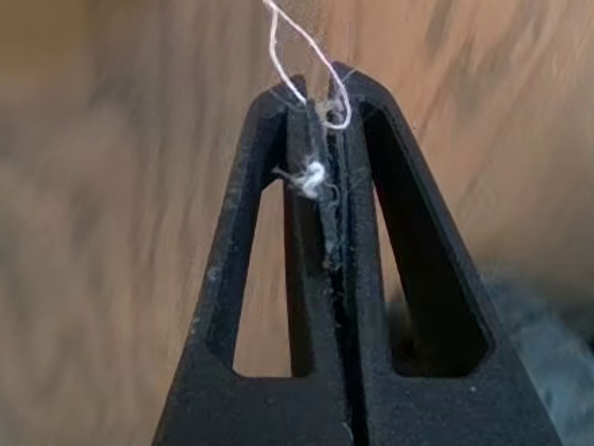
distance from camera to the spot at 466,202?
46 cm
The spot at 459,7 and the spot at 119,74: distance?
14 cm
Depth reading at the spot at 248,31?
31 cm
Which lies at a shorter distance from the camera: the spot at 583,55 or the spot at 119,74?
the spot at 119,74
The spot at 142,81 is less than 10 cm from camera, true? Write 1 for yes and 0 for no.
0
